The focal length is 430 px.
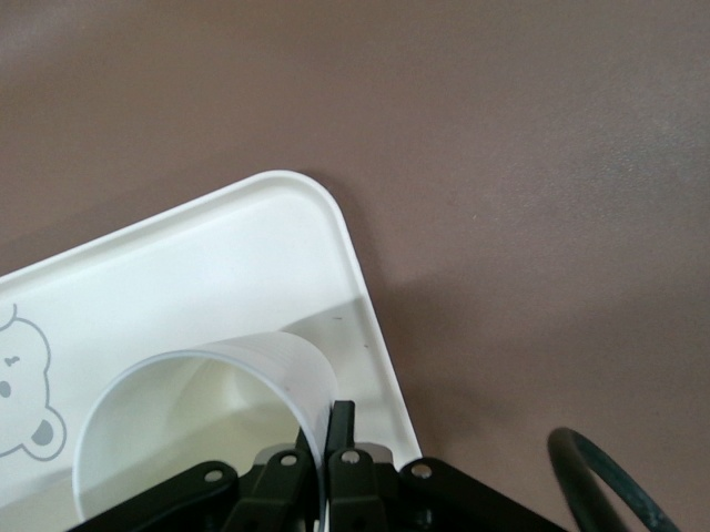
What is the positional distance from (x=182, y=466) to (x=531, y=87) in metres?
0.221

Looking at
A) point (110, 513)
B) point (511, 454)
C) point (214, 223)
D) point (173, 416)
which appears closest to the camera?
point (110, 513)

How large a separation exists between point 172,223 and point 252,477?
5.89 inches

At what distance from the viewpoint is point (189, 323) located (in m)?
0.225

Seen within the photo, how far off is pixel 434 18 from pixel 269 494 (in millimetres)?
207

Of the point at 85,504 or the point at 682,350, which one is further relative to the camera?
the point at 682,350

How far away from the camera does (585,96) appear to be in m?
0.190

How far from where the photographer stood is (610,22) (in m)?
0.188

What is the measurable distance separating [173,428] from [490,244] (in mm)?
158

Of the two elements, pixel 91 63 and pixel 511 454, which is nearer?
pixel 511 454

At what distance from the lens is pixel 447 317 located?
0.203 m

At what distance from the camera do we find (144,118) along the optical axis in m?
0.230

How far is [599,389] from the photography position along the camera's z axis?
0.626 ft

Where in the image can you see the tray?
(221, 255)

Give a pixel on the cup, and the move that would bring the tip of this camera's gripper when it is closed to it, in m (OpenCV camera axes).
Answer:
(189, 411), offset (-0.061, 0.002, 0.018)

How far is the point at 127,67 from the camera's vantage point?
23.1 cm

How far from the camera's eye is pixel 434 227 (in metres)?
0.203

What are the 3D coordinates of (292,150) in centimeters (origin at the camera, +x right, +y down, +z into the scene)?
(-3.3, -5.9, 21.5)

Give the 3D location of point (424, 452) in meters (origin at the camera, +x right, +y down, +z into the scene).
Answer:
(0.032, 0.089, 0.206)

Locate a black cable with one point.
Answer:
(578, 474)
